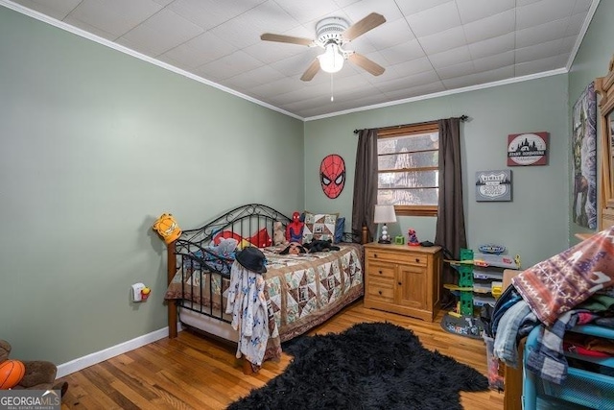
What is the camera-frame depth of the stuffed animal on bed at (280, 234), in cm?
382.3
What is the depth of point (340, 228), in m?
3.96
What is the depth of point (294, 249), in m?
3.24
